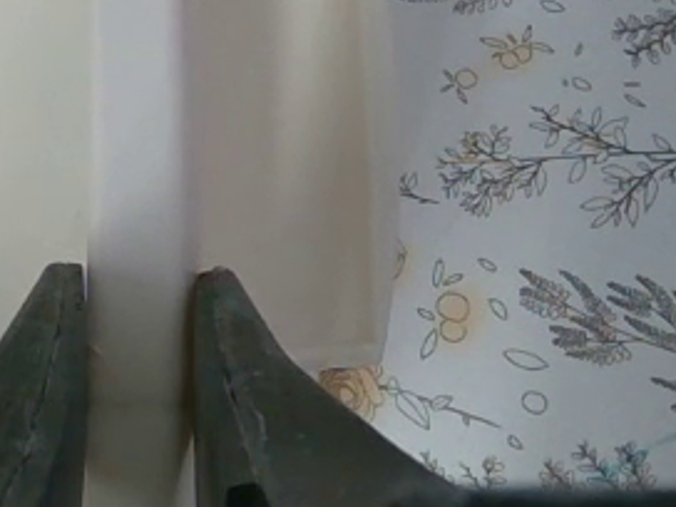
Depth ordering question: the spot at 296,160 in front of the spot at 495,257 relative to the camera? Yep.
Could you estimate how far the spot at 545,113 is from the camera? 31 centimeters.
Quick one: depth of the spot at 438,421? 31 centimeters.
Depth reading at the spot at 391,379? 31 centimeters.
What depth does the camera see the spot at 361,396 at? 31 centimeters.
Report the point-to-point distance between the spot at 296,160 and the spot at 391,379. 12 centimeters.
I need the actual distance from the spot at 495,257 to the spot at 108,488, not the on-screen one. 19 centimeters.
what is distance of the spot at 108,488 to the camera 13 centimeters.
